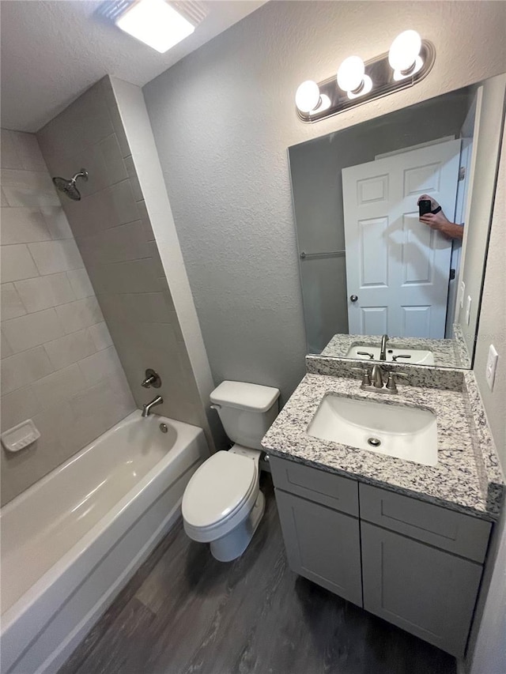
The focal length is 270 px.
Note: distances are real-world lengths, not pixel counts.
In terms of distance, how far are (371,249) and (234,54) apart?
0.93m

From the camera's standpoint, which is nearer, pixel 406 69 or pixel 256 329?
pixel 406 69

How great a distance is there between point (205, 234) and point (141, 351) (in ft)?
3.03

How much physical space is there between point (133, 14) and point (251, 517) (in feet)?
7.20

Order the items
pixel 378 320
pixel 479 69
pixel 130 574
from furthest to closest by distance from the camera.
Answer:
pixel 130 574, pixel 378 320, pixel 479 69

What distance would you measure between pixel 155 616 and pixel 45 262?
1923mm

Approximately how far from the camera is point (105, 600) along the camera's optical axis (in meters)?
1.29

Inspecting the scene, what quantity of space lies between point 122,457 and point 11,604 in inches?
32.2

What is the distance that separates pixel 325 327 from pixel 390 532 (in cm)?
80

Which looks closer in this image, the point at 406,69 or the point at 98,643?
the point at 406,69

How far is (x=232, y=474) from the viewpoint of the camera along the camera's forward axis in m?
1.43

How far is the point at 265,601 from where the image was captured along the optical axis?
1231mm

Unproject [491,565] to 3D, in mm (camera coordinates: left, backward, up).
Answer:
(-599, -679, -574)

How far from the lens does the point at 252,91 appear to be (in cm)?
107

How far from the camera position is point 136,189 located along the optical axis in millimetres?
1318

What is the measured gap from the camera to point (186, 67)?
116cm

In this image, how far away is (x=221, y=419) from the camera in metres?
1.68

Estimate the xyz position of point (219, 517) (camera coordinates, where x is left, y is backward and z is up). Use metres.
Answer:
(0.15, -1.22, -0.82)

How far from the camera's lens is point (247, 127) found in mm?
1124

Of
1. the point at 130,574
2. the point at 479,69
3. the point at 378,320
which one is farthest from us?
the point at 130,574

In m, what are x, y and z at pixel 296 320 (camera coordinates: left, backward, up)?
(-0.22, -1.35, 0.08)

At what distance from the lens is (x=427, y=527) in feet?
2.50

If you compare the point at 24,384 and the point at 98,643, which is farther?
the point at 24,384
